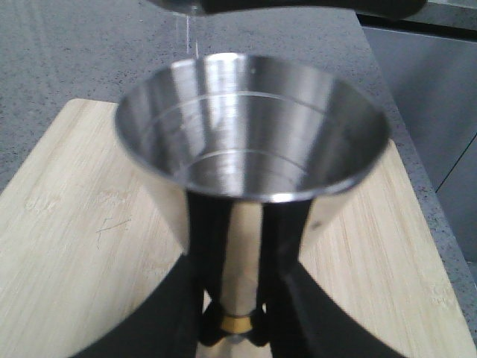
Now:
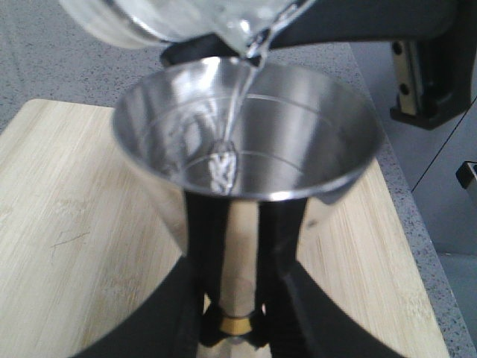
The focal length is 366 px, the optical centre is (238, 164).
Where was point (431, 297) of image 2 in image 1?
[455, 289]
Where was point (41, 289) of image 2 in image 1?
[89, 269]
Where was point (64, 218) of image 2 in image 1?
[107, 206]
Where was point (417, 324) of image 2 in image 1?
[442, 312]
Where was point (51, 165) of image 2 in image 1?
[93, 159]
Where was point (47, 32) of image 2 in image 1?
[82, 37]
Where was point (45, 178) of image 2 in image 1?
[88, 171]
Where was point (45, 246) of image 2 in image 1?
[91, 231]
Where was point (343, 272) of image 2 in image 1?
[369, 262]
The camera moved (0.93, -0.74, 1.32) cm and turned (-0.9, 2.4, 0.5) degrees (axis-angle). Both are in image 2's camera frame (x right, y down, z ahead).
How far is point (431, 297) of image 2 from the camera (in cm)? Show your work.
Same point in image 1: (455, 289)
Lens distortion: small
Corrected for the turn = (455, 289) rotated by (0.9, -2.4, -0.5) degrees = (435, 278)
Disparity in y = 278 - 297 = -19 px
Pixels from centre = 278 - 164 = 114 px
Depth = (focal length * move down - pixels from centre * move ahead) / disparity = (366 * (-0.74) - 114 * 1.32) / (-19) = (-270.84 - 150.48) / (-19) = -421.32 / (-19) = 22.2 cm
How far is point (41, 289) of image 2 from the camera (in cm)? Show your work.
Same point in image 1: (89, 269)
Lens distortion: small
Corrected for the turn = (89, 269) rotated by (0.9, -2.4, -0.5) degrees = (72, 266)
Disparity in x = 72 - 41 = 31 px
Pixels from centre = 72 - 238 = -166 px
Depth = (focal length * move right - pixels from centre * move ahead) / disparity = (366 * 0.93 - (-166) * 1.32) / 31 = (340.38 - (-219.12)) / 31 = 559.5 / 31 = 18.0 cm
